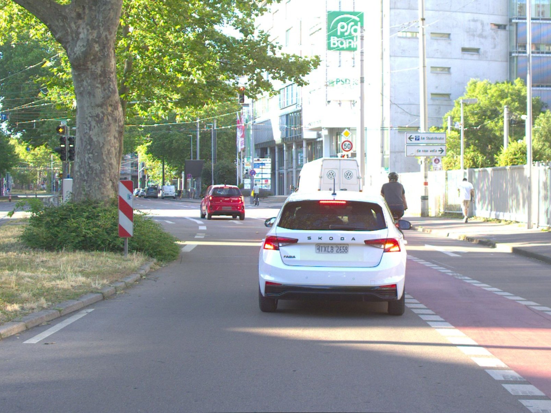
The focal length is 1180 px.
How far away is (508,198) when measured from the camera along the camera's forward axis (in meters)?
43.1

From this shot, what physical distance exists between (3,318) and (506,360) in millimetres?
5043

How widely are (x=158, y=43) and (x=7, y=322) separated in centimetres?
1842

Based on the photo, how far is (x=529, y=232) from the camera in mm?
34601

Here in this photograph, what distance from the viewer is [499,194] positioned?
44358 mm

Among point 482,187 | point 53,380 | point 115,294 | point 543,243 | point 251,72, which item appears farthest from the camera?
point 482,187

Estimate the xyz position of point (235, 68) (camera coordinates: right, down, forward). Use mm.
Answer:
(-1102, -3804, 32688)

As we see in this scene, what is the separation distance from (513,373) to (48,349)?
4.12 metres

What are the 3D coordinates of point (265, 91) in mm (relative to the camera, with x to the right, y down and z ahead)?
(-278, -3192, 32844)

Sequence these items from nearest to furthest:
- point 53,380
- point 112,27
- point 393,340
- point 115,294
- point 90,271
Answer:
point 53,380 → point 393,340 → point 115,294 → point 90,271 → point 112,27

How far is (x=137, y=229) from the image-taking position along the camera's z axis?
68.6 feet

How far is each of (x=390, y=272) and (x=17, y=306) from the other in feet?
13.6

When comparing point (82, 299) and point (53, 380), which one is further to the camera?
point (82, 299)

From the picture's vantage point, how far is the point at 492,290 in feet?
58.3

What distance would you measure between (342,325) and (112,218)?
34.6ft

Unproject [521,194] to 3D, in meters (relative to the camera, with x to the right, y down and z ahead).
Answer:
(8.55, -0.41, 40.81)

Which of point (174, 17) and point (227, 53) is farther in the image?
point (227, 53)

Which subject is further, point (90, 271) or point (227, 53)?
point (227, 53)

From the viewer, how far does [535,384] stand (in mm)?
9172

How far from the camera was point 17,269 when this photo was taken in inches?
712

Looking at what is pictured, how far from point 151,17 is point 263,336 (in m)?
20.4

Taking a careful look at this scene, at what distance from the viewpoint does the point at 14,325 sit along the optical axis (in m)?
11.7

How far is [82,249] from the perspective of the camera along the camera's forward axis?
2174 cm
